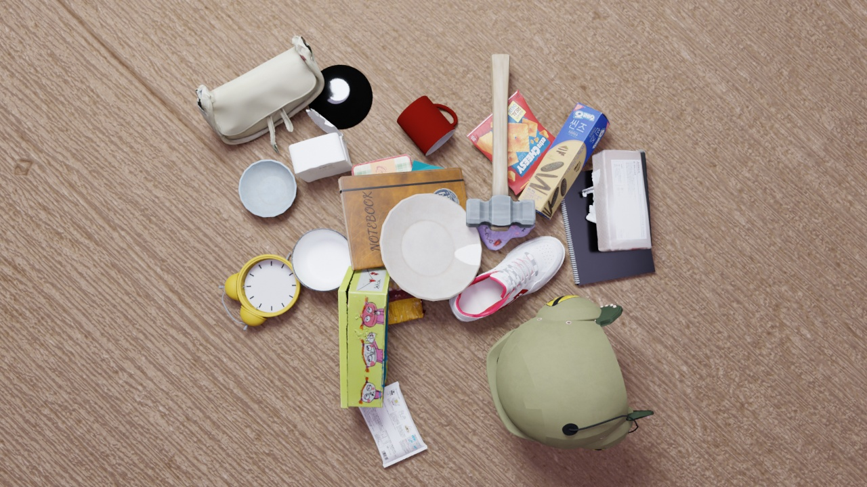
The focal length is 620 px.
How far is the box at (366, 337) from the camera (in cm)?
107.2
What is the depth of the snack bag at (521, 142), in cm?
114.9
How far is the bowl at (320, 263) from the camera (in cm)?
113.5
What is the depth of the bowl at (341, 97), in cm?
115.1
